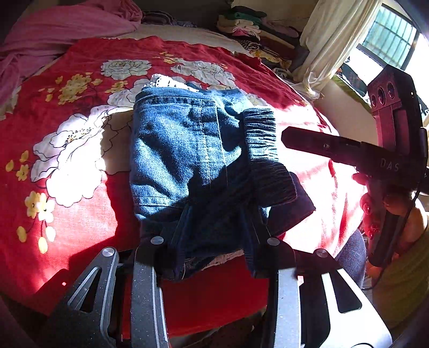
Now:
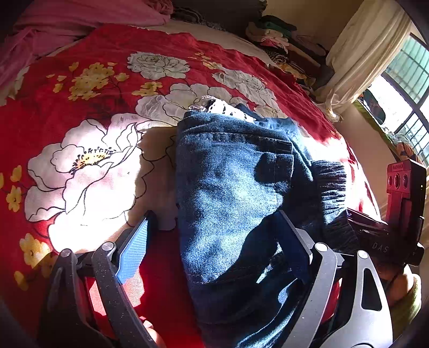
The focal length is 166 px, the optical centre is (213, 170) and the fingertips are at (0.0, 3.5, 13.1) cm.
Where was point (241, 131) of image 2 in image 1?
[173, 95]
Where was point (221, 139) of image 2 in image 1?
[157, 101]
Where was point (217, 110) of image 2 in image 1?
[162, 84]
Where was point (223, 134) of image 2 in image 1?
[160, 98]
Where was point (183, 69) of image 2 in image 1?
[145, 67]
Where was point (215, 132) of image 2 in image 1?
[154, 98]
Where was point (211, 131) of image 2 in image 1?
[152, 97]
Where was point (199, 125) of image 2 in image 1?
[146, 95]
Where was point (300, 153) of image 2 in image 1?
[226, 105]
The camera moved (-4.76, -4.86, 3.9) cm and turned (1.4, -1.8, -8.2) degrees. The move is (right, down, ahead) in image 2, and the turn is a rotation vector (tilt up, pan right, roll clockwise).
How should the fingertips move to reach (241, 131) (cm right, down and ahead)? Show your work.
Same point in image 1: (173, 95)
Lens distortion: too large to triangulate
Estimated depth ≈ 11.4 cm
Right of the camera = (x - centre x) × depth / focal length = (241 - 213) × 11.4 / 166 = 1.9 cm
Down from the camera = (y - centre y) × depth / focal length = (131 - 170) × 11.4 / 166 = -2.7 cm
From the fingertips = (right, down, depth) - fingertips = (1.9, -2.7, 11.4) - (0.0, 3.5, 13.1) = (1.9, -6.2, -1.7) cm
Between the fingers? no
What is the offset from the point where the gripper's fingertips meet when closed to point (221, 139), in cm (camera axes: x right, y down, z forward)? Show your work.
Same point in image 1: (157, 101)
Lens distortion: too large to triangulate
Estimated depth ≈ 11.1 cm
Right of the camera = (x - centre x) × depth / focal length = (221 - 213) × 11.1 / 166 = 0.5 cm
Down from the camera = (y - centre y) × depth / focal length = (139 - 170) × 11.1 / 166 = -2.1 cm
From the fingertips = (right, down, depth) - fingertips = (0.5, -2.1, 11.1) - (0.0, 3.5, 13.1) = (0.5, -5.6, -2.0) cm
Between the fingers? no
